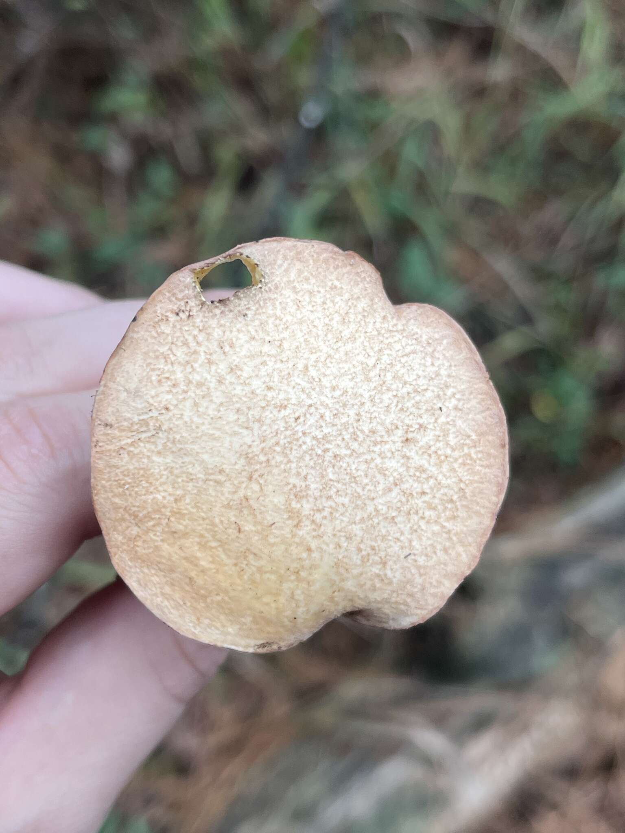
- Could you tell me how far apart the tan mushroom cap located at (x=295, y=452) and the spot at pixel (x=119, y=518) really are (centimetres)? Round it.
- Approximately 3 centimetres.
- What is the Euclidean distance between the spot at pixel (x=160, y=478) and the spot at pixel (x=359, y=555) (centimetres)? Round it.
- Best guess: 3 centimetres.
- Has the tan mushroom cap located at (x=295, y=452) got more than 9 centimetres of space between it and the camera? (yes/no)
- yes
- What depth does the camera see the spot at pixel (x=359, y=555) at (centimetres)? Round it.
- Close to 12 centimetres.
